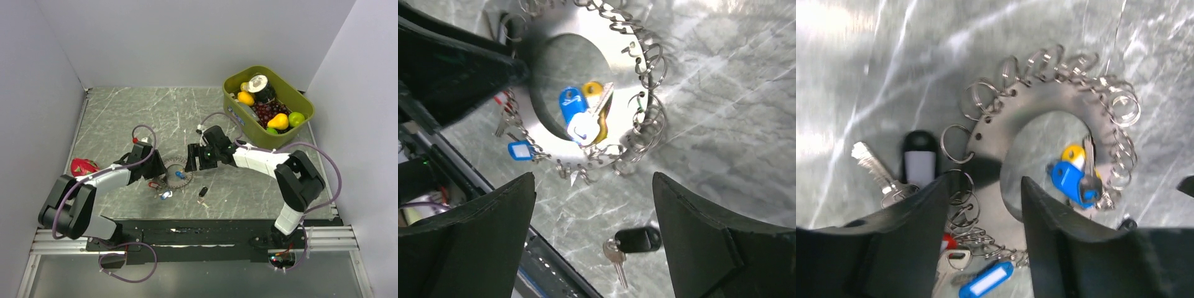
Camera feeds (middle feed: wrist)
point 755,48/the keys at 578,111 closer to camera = Point 755,48.
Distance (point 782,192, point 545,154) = 19 cm.
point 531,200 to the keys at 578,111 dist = 8 cm.
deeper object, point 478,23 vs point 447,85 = Point 478,23.
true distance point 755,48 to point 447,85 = 19 cm.
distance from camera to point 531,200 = 14 cm.
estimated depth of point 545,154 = 24 cm.
